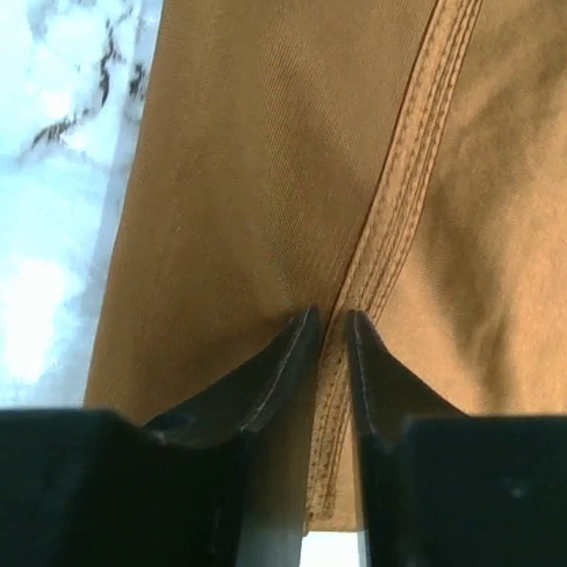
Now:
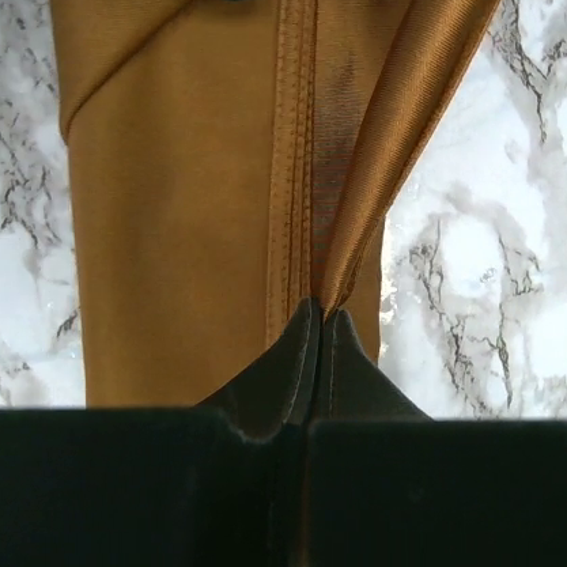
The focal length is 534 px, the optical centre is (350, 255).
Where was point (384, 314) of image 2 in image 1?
hidden
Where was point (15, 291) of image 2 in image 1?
out of view
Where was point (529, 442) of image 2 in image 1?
on the gripper
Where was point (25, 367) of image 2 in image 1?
out of view
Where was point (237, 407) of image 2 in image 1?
on the gripper
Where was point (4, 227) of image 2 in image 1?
out of view
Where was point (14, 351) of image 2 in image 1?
out of view
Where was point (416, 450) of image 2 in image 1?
on the gripper
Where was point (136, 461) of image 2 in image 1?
on the gripper
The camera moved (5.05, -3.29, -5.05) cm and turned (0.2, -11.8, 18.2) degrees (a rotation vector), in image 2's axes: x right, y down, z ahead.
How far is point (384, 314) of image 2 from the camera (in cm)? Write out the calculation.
Same point in image 1: hidden, so can't triangulate
Depth by eye ≈ 20.9 cm
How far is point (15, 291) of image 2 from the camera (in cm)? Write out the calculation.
Same point in image 1: out of view, so can't triangulate
Depth by eye ≈ 17.4 cm
